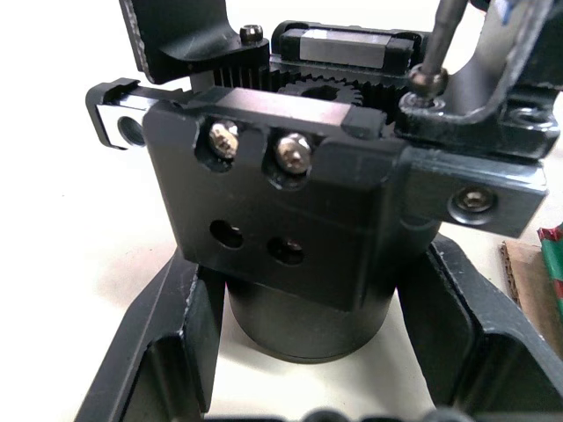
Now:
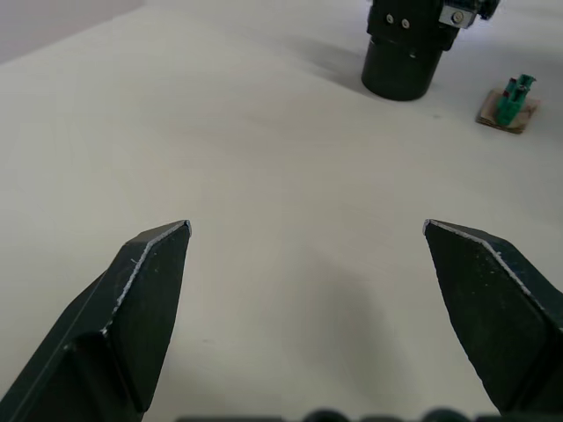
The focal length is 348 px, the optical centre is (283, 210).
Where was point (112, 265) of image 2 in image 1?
on the gripper
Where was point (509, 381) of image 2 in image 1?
on the gripper
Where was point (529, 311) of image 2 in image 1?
on the gripper
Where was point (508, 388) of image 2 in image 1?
on the gripper
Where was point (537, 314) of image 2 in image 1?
on the gripper
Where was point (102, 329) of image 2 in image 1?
on the gripper
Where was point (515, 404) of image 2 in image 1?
on the gripper
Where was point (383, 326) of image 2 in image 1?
out of view
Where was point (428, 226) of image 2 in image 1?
on the gripper
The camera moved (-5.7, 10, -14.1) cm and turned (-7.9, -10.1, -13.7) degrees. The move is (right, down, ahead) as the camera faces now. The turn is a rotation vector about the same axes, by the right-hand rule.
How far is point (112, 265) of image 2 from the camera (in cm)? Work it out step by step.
Same point in image 1: it moves with the camera, so can't triangulate
Depth ≈ 7.0 cm
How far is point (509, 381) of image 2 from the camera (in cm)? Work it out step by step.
Same point in image 1: it moves with the camera, so can't triangulate
Depth ≈ 6.5 cm
